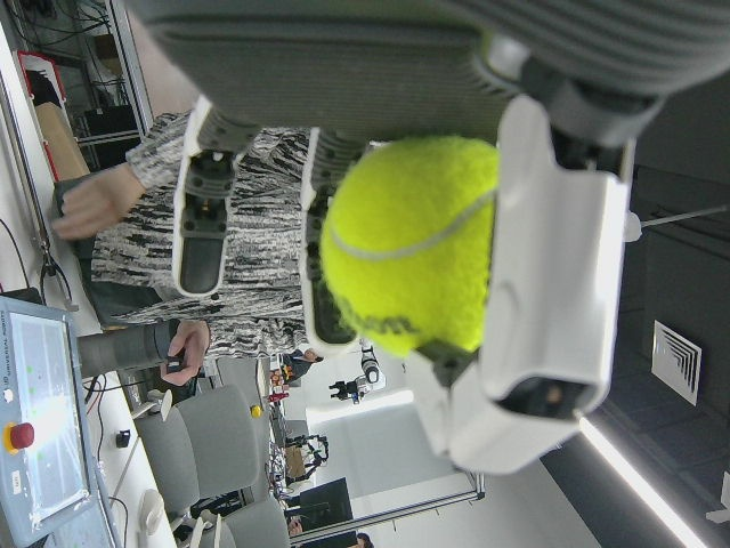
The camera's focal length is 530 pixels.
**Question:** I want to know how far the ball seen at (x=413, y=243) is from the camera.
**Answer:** 4.1 in

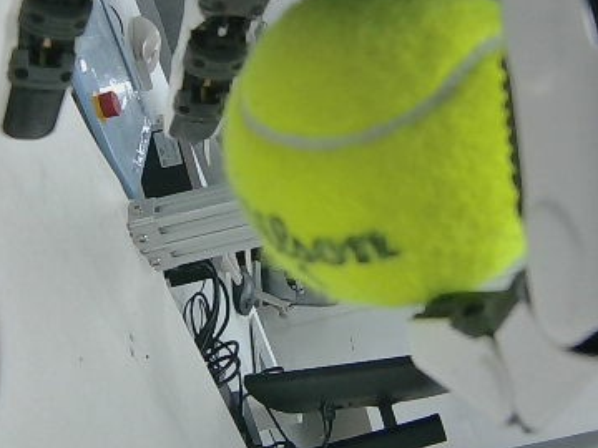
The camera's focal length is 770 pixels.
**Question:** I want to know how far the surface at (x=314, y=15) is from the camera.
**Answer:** 4.3 in

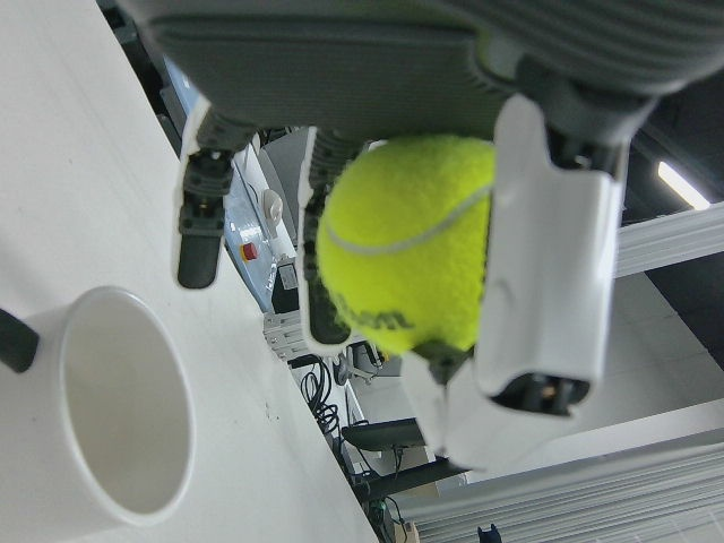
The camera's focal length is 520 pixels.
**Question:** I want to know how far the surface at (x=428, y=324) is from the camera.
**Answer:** 4.4 in

